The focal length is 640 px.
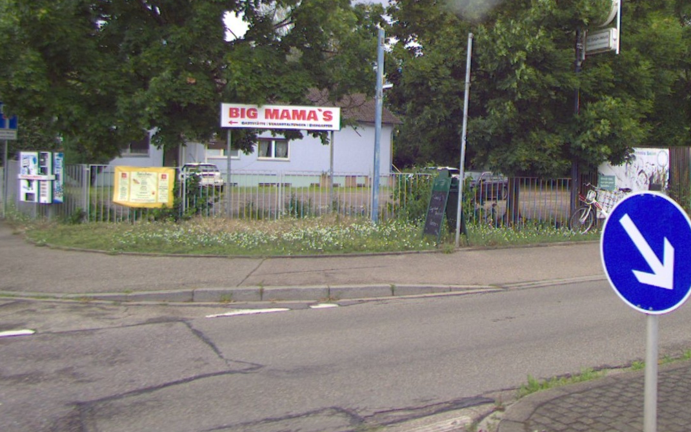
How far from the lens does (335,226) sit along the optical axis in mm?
11203

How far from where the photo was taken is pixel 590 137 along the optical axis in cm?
1298

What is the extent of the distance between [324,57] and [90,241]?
20.5ft

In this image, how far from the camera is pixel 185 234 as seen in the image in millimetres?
10850

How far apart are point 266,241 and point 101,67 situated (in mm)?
5390

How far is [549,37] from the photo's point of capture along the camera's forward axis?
41.0 ft

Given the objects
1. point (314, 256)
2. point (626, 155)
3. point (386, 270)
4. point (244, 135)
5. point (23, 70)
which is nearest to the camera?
point (386, 270)

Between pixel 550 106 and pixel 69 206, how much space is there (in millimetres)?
10958

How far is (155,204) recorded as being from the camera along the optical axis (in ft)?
44.8

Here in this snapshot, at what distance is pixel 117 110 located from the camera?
13646 millimetres

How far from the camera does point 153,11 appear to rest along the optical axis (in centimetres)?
1461

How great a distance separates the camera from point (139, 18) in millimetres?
14300

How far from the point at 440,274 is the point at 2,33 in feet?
30.5

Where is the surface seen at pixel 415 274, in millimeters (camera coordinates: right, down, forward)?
(907, 727, 8202)

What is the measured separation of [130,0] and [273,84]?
157 inches

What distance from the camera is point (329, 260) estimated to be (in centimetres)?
903

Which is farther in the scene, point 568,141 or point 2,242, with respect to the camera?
point 568,141

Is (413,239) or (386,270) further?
(413,239)

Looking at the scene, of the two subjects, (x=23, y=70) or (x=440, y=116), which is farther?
(x=440, y=116)

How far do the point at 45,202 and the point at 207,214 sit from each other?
12.6 feet

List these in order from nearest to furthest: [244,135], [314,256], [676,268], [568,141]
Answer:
[676,268], [314,256], [568,141], [244,135]

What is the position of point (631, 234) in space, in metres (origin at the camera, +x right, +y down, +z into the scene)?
(1.47, 0.09, 3.15)

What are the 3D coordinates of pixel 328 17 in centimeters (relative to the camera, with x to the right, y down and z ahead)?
(-34, -382, 1257)
